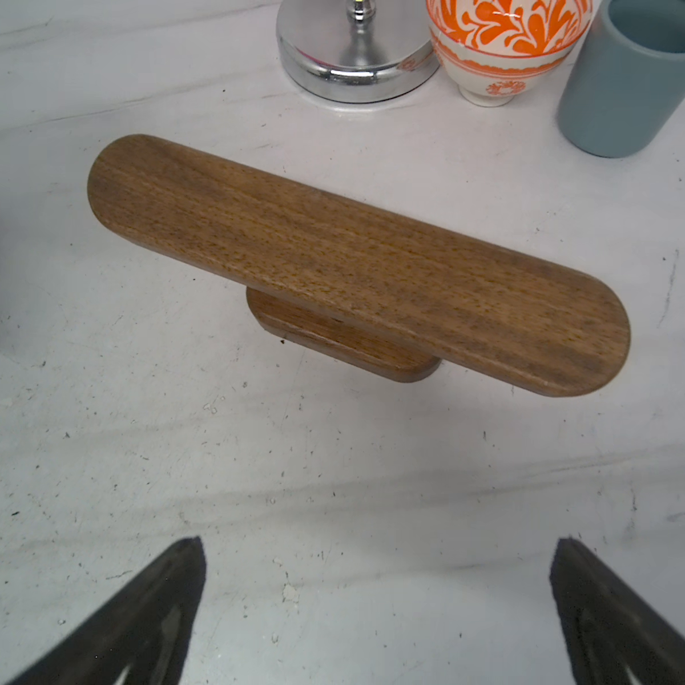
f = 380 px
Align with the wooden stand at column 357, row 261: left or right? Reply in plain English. Easy: left.
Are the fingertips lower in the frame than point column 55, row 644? No.
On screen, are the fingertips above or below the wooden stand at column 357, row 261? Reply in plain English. In the image, the fingertips are below the wooden stand at column 357, row 261.
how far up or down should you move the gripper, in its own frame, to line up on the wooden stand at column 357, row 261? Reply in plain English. Nudge it 42 mm up.
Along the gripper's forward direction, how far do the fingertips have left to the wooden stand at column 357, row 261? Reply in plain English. Something like 105 mm.
